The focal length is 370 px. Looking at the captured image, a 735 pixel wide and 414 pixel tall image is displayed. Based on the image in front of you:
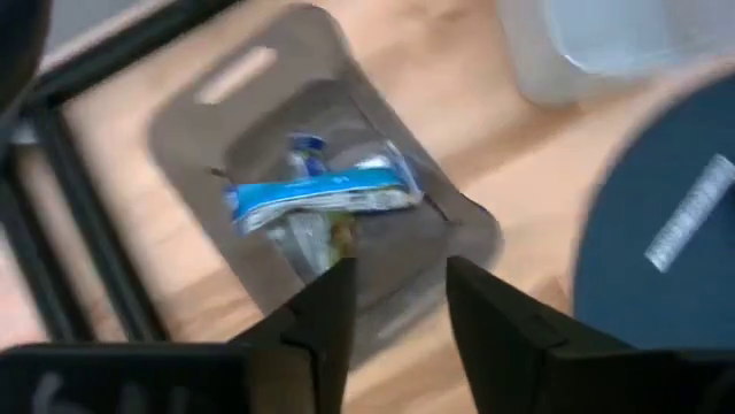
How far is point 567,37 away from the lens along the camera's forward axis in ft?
0.966

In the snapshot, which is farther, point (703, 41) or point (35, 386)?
point (703, 41)

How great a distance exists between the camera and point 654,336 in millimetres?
279

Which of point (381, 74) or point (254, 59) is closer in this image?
point (254, 59)

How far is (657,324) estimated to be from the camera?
280mm

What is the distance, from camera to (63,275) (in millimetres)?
308

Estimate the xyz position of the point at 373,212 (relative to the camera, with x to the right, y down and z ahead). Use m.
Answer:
(0.003, 0.001, 0.289)

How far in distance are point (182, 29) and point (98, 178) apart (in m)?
0.146

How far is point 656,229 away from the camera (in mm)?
284

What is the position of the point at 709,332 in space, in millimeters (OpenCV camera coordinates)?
(255, 92, 277)

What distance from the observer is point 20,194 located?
310mm

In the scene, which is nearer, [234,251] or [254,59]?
[254,59]

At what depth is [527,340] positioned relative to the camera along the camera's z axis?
6.2cm

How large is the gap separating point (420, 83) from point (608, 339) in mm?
272

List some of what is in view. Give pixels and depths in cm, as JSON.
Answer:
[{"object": "tray", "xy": [207, 150], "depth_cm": 27.7}]

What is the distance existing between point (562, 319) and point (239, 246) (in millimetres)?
249

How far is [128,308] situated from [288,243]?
144mm

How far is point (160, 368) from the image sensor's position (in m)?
0.035
